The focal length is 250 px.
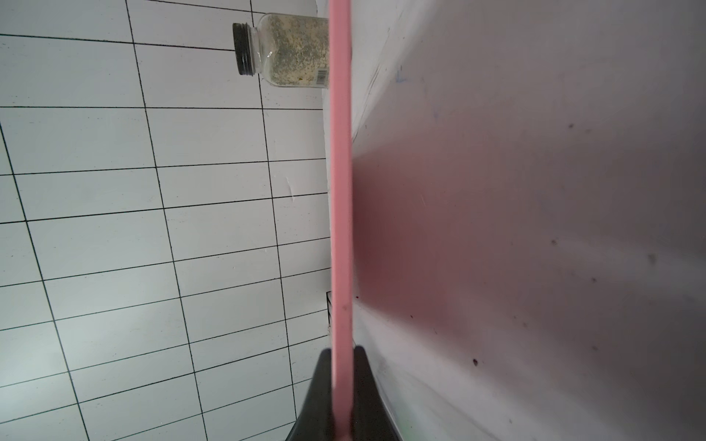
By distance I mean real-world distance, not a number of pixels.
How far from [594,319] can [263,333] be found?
1.626 ft

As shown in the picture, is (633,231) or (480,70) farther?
(480,70)

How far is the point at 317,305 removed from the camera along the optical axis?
505 millimetres

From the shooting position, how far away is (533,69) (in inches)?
3.47

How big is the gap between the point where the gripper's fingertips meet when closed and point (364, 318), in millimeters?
228

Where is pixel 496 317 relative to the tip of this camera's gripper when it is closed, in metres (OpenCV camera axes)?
(0.072, -0.008, 0.021)

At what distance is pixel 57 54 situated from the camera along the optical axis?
13.11 inches

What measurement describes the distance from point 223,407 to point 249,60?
0.553m

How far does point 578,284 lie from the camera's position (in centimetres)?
8.2

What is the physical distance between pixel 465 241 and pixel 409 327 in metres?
0.101

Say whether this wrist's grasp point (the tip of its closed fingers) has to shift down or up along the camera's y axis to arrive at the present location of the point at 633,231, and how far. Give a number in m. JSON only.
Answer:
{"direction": "up", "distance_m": 0.048}

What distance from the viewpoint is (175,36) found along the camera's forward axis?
0.371 meters

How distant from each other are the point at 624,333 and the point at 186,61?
0.515 metres

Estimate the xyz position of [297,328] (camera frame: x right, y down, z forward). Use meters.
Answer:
(-0.093, 0.203, 0.499)

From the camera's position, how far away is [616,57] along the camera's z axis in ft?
0.222

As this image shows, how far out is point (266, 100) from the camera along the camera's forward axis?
421 mm

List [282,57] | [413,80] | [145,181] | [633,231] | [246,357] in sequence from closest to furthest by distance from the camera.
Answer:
1. [633,231]
2. [413,80]
3. [282,57]
4. [145,181]
5. [246,357]

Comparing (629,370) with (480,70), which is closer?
(629,370)

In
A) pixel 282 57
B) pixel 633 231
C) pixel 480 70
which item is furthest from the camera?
pixel 282 57

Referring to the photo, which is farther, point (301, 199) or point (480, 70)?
point (301, 199)

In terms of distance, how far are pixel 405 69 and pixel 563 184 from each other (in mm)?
121

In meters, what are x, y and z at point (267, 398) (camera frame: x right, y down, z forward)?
(-0.153, 0.336, 0.501)

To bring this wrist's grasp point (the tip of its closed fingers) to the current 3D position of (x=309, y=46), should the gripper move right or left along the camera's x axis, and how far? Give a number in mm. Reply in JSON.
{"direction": "left", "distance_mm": 35}

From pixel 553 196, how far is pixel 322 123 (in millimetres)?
416

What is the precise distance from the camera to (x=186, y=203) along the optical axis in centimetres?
40.7

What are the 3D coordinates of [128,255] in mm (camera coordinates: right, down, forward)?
(-341, 52, 392)

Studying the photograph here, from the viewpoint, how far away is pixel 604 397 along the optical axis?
0.079 meters
